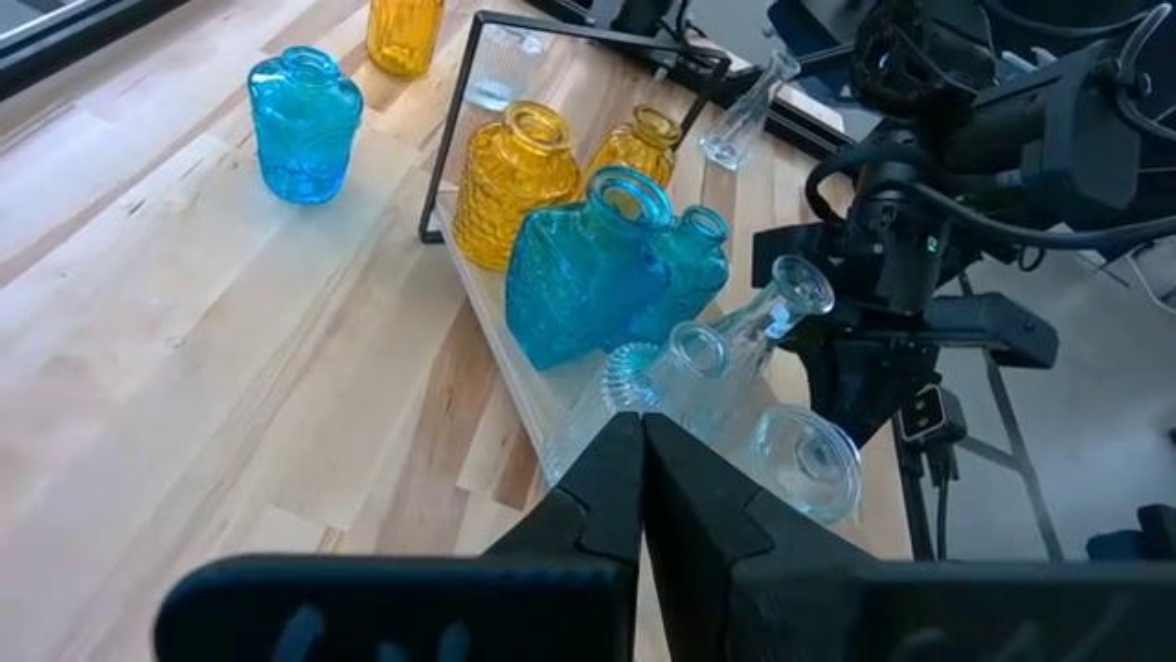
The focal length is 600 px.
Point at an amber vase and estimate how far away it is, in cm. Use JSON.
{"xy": [520, 175], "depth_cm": 35.3}
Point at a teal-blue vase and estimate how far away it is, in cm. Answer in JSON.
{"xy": [304, 98], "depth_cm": 37.4}
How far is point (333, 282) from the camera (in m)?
0.406
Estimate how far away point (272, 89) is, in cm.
37.0
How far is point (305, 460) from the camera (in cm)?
33.4
